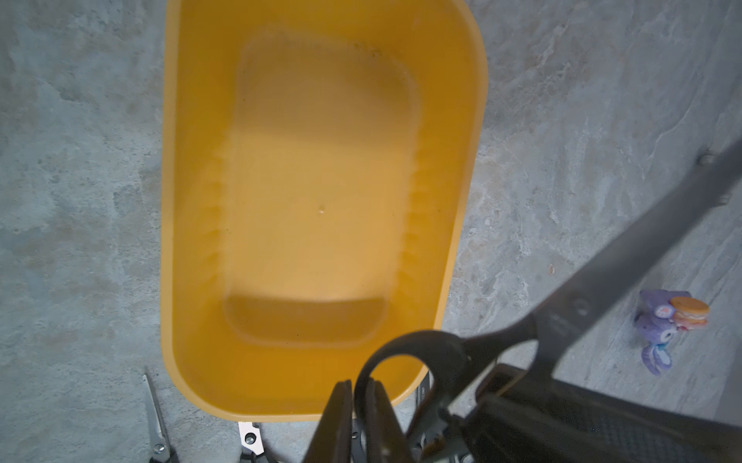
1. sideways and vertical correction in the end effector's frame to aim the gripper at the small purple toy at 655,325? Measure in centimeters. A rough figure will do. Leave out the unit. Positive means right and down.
+33, +12
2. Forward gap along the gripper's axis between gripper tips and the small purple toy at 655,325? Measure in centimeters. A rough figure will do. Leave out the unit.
16
